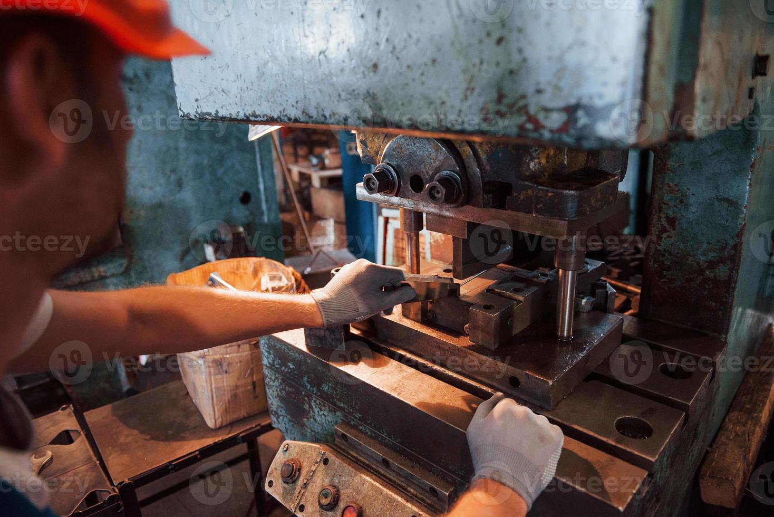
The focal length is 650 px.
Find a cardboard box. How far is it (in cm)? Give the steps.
Position in the image: (230, 362)
Edge pixels: (218, 427), (245, 257)
Size in the image = √((245 − 218)² + (427 − 257)²) = 172 px
True size ≈ 34.4 cm
Distance = focal length × true size / size in the image = 650 × 34.4 / 172 = 130.0 cm
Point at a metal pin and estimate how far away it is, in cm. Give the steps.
Position in the image: (566, 304)
Edge pixels: (563, 341), (568, 269)
Size in the image = √((568 − 563)² + (341 − 269)²) = 72 px
True size ≈ 8.8 cm
Distance = focal length × true size / size in the image = 650 × 8.8 / 72 = 79.4 cm
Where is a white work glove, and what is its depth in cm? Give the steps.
Position in the image: (514, 446)
Edge pixels: (480, 405), (547, 485)
Size in the image = √((547 − 480)² + (485 − 405)²) = 104 px
True size ≈ 11.1 cm
Distance = focal length × true size / size in the image = 650 × 11.1 / 104 = 69.4 cm
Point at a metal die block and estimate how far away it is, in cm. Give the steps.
Position in the image: (516, 357)
Edge pixels: (365, 334), (602, 359)
Size in the image = √((602 − 365)² + (359 − 334)²) = 238 px
True size ≈ 29.9 cm
Distance = focal length × true size / size in the image = 650 × 29.9 / 238 = 81.7 cm
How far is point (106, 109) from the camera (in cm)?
53.1
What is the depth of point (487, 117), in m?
0.537
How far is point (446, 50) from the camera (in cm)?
54.2
